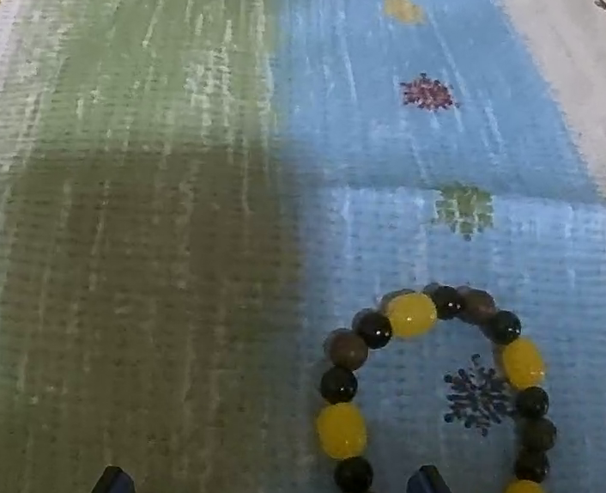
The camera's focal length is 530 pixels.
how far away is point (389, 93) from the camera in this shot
I'd estimate 7 inches.
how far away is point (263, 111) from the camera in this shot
I'd estimate 7 inches.
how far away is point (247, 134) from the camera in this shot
I'd estimate 7 inches.
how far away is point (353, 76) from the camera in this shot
I'd estimate 7 inches.
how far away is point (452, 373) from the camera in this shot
I'd estimate 5 inches.
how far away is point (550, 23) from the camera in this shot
I'd estimate 9 inches.
